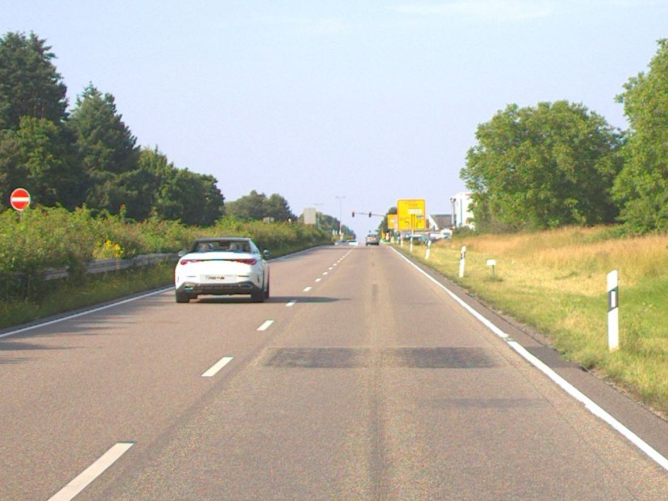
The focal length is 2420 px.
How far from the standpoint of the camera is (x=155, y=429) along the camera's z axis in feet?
60.4

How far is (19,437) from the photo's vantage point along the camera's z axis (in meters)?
17.7

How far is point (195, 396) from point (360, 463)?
644 cm

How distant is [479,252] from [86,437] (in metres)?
62.1

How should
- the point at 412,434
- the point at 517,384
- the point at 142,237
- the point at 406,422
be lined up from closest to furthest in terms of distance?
the point at 412,434, the point at 406,422, the point at 517,384, the point at 142,237

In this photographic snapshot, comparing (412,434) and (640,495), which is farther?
(412,434)

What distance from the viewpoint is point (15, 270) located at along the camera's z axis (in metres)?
39.4

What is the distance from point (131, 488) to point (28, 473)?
119 centimetres

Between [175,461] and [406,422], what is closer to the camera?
[175,461]

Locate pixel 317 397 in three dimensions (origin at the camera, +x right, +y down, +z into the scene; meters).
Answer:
(-0.15, 1.33, 22.04)

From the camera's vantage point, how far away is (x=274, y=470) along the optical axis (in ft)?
50.5

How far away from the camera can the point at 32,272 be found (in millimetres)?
39899

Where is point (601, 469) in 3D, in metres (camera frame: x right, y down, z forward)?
(1.73, 1.41, 15.59)

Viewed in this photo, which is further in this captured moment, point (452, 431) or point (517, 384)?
point (517, 384)

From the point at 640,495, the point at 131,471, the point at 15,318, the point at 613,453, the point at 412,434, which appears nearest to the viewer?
the point at 640,495

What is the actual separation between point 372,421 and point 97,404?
287cm

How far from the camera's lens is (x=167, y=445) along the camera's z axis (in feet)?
55.9

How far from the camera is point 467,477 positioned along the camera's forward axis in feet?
49.7

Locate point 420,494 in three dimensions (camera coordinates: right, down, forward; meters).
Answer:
(0.51, 1.41, 14.05)

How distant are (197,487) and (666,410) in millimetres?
7580

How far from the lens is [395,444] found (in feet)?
57.2

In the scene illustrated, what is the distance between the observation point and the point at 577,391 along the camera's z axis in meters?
22.8

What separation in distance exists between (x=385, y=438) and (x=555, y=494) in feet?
12.4
